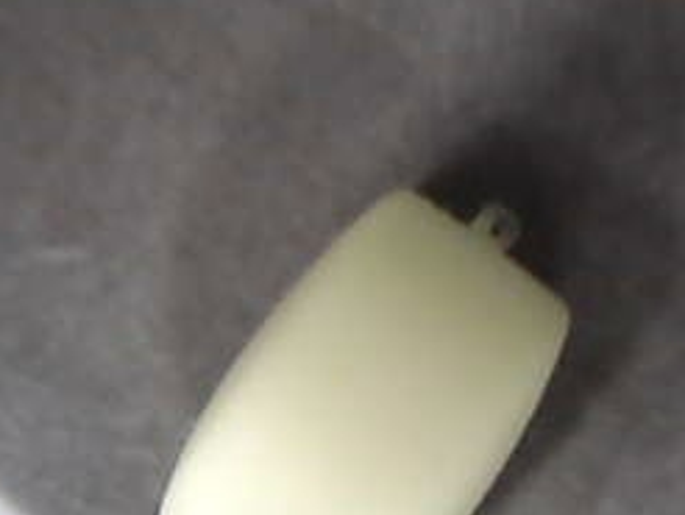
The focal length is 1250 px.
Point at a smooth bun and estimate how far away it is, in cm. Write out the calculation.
Location: (368, 418)
Opposite edges: (262, 322), (487, 491)
Apparent size = sqrt((487 - 262)^2 + (491 - 322)^2) = 281 px
Actual size: about 3.6 cm
Depth = focal length * actual size / apparent size = 1250 * 3.6 / 281 = 16.0 cm
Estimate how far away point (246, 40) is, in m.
0.206
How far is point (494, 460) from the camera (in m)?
0.160
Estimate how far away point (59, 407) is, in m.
0.219
